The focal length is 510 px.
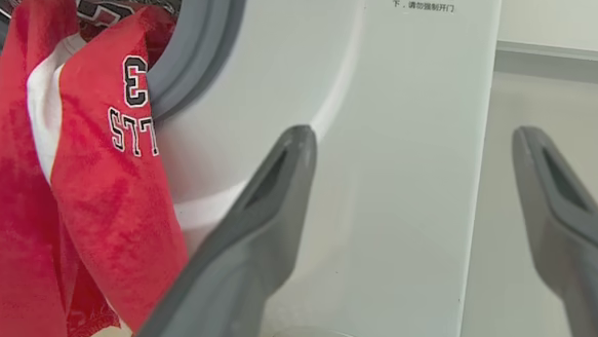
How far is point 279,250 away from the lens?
81mm

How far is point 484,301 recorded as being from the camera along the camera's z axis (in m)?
0.56

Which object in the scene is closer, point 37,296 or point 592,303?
point 592,303

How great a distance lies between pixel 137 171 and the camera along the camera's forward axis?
0.32 metres

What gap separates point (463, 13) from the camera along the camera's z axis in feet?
0.67

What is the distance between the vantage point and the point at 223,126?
1.061 feet

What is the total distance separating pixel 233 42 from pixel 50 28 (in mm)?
136

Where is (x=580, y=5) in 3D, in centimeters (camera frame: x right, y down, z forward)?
(45.5, -26.1, 73.5)

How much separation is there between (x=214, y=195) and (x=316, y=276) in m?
0.09

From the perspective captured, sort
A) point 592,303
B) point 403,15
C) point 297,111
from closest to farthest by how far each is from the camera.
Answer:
point 592,303 → point 403,15 → point 297,111

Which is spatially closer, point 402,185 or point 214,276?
point 214,276

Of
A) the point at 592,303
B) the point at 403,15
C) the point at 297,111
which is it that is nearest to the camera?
the point at 592,303

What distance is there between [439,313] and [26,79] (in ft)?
1.01

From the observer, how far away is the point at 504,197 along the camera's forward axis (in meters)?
0.67

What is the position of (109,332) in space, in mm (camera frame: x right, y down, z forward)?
(-152, 131, 469)

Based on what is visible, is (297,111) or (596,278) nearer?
(596,278)

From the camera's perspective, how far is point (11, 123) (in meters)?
0.33

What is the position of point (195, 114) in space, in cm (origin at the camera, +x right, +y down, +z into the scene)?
(-6.2, -3.4, 32.3)

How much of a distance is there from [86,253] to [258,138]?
12.1 centimetres

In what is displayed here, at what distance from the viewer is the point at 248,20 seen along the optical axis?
26.4 cm

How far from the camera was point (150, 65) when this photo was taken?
0.32m

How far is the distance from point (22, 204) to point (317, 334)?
22.7cm

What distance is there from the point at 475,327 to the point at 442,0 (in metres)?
0.43
